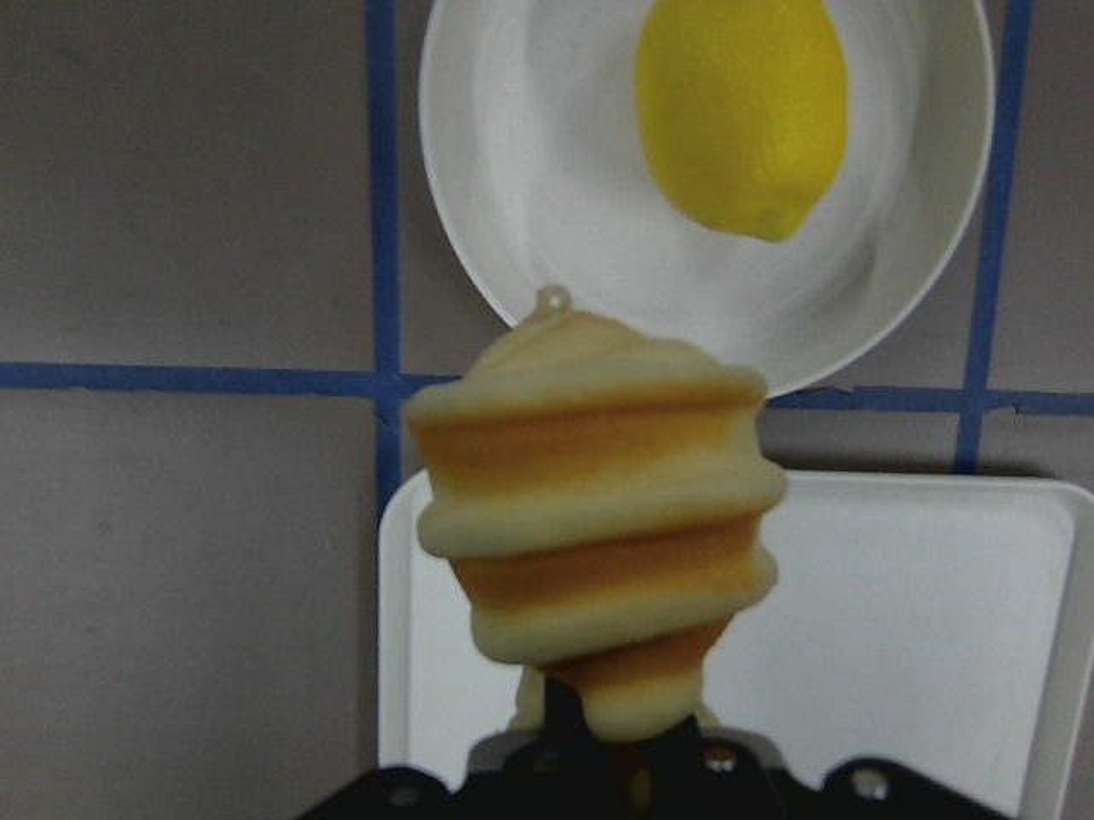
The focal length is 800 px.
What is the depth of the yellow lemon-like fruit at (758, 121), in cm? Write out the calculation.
Real size ≈ 6.4 cm
Edges: (638, 121), (846, 121)
Size in the image = 846 - 638 = 208 px
Distance from the camera = focal length · real size / size in the image = 800 · 6.4 / 208 = 24.6 cm
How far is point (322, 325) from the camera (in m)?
0.305
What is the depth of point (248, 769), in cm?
34.4
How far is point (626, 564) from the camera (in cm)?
12.6
